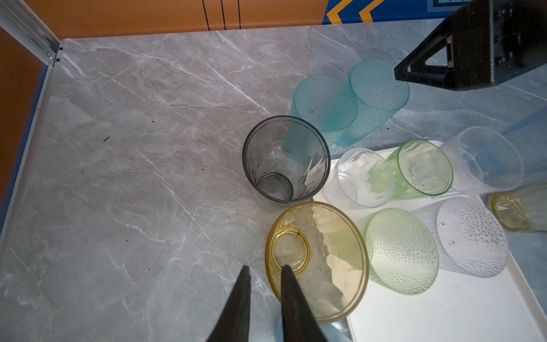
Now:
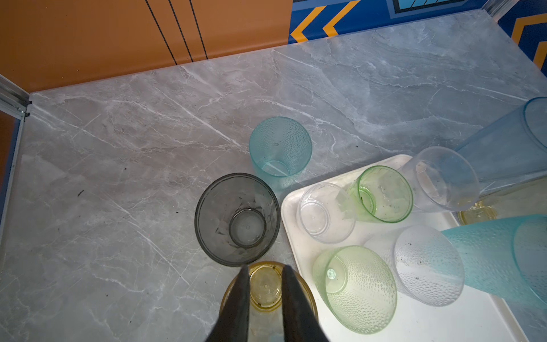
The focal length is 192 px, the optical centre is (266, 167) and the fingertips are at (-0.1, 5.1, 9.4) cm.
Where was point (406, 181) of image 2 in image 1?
[446, 157]
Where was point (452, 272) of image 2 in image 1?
[495, 248]
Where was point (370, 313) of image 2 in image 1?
[407, 278]
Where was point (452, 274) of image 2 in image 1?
[495, 249]
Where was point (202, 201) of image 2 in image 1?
[248, 142]
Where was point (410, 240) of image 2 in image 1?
[453, 210]
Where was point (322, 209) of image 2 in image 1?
[350, 183]
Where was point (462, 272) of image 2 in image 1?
[506, 248]
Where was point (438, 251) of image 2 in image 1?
[480, 225]
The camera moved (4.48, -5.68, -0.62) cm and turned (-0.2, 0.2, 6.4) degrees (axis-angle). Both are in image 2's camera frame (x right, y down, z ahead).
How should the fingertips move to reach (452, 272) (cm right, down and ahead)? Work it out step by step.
Same point in image 1: (495, 248)
Lens distortion: small
Corrected for the turn = (495, 248) rotated by (0.2, -0.2, -6.4) degrees = (501, 221)
Shift in y = 221 − 272 = -51 px
Pixels from centre = 221 − 167 = 54 px
Depth = (focal length × move down − pixels from centre × move ahead) / shift = (192 × (-5.68) − 54 × (-0.62)) / (-51) = (-1090.56 − (-33.48)) / (-51) = -1057.08 / (-51) = 20.7 cm
Right of the camera ≈ 20.1 cm
Down from the camera ≈ 10.6 cm
Offset = (right, down, depth) − fingertips = (20.1, 10.6, 20.7) − (-0.1, 5.1, 9.4) = (20.2, 5.5, 11.3) cm
Between the fingers? no
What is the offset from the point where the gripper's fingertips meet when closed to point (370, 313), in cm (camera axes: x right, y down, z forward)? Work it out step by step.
Same point in image 1: (407, 278)
Lens distortion: small
Corrected for the turn = (407, 278) rotated by (0.2, -0.2, -6.4) degrees = (417, 261)
Shift in y = 261 − 313 = -52 px
Pixels from centre = 261 − 167 = 94 px
Depth = (focal length × move down − pixels from centre × move ahead) / shift = (192 × (-5.68) − 94 × (-0.62)) / (-52) = (-1090.56 − (-58.28)) / (-52) = -1032.28 / (-52) = 19.9 cm
Right of the camera ≈ 10.8 cm
Down from the camera ≈ 14.2 cm
Offset = (right, down, depth) − fingertips = (10.8, 14.2, 19.9) − (-0.1, 5.1, 9.4) = (10.9, 9.1, 10.5) cm
Between the fingers? no
